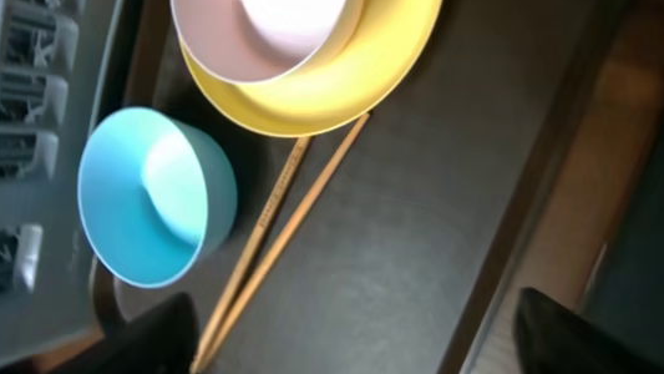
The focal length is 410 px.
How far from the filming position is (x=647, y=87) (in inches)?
7.41

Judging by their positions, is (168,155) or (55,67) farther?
(168,155)

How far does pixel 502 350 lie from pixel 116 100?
31.9 cm

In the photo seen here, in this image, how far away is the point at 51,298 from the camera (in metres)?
0.333

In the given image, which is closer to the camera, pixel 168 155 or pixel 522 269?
pixel 522 269

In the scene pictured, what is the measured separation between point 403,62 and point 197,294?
23.1cm

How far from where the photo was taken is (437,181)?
0.771 feet

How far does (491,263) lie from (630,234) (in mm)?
70

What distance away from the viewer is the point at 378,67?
0.776ft

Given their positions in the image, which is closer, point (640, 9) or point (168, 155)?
point (640, 9)

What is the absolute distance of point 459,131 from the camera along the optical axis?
227 millimetres

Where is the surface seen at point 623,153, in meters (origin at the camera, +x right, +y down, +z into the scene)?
(0.146, -0.017, 0.195)

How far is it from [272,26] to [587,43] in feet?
0.607

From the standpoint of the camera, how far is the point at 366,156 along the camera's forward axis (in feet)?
0.827

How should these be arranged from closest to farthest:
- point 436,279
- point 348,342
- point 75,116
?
point 436,279 → point 348,342 → point 75,116

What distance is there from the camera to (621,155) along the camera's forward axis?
0.641 feet

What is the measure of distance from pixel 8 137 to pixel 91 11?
0.098m

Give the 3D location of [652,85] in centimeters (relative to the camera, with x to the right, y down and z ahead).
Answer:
(15.6, -4.9, 18.7)

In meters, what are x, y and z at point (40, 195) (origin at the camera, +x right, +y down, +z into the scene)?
(-0.208, 0.006, 0.295)

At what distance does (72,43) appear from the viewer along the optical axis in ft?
0.897

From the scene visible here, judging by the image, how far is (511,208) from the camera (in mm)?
219

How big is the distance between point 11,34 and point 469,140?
276mm

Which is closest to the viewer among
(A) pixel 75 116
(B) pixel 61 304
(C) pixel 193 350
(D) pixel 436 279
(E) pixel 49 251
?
(C) pixel 193 350
